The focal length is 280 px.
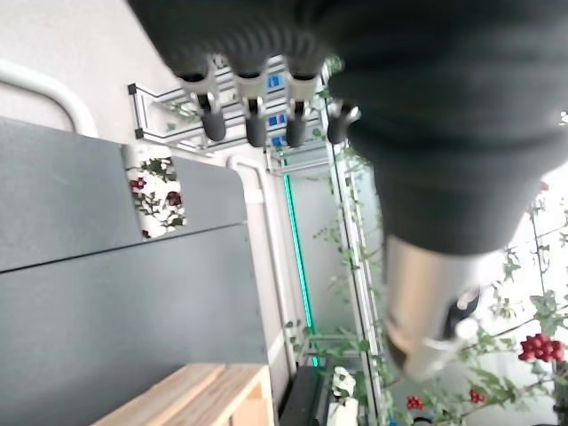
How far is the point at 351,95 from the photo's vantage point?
0.220 ft

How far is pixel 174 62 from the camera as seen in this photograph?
0.093 meters

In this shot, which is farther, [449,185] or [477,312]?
[477,312]

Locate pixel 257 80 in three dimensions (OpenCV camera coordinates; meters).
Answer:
(-0.015, -0.071, 0.134)

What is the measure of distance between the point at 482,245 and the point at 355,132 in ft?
0.140

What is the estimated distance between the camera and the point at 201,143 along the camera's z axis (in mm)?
1156

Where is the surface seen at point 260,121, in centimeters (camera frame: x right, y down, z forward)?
(-1.7, -6.6, 16.9)

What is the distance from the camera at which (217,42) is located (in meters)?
0.079

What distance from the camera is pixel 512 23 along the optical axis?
4.4cm

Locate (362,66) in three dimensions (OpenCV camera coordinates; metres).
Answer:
(0.016, -0.035, 0.059)

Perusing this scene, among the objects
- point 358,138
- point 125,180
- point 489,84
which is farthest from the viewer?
point 125,180

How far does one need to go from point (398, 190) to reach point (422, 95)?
0.023m

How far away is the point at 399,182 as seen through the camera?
6.8cm

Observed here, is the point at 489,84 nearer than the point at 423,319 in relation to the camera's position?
Yes

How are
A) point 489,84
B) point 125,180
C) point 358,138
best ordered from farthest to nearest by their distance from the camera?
point 125,180, point 358,138, point 489,84

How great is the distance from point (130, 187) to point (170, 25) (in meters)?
0.293

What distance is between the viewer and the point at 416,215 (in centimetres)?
7.1

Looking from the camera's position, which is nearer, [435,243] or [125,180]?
[435,243]

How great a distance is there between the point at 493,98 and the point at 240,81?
114 millimetres

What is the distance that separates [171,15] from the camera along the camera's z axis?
74 millimetres

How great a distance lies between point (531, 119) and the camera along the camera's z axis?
0.170ft

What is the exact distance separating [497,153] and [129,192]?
35.3 cm
